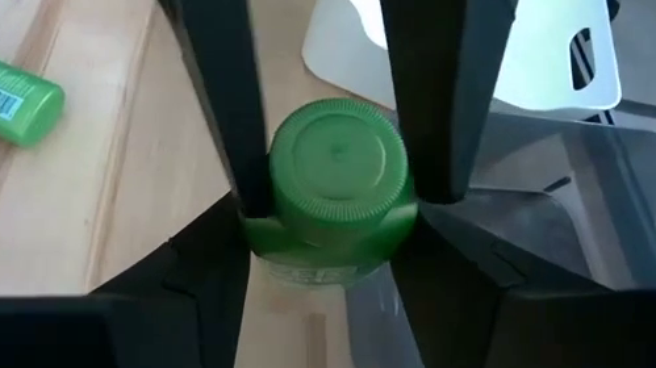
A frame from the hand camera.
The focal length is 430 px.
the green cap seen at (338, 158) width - 2.5 centimetres
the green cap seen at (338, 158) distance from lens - 8.1 centimetres
